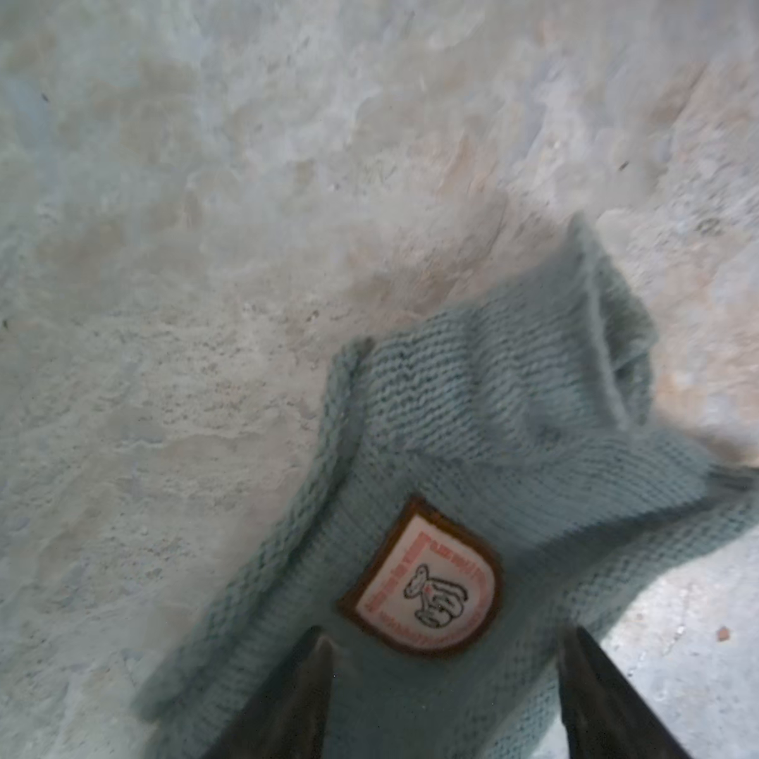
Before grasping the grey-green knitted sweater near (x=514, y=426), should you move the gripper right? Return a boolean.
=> true
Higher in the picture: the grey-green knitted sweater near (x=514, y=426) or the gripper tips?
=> the grey-green knitted sweater near (x=514, y=426)
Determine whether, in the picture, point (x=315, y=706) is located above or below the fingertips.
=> below
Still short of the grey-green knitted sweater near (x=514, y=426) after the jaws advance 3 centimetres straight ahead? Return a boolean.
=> false
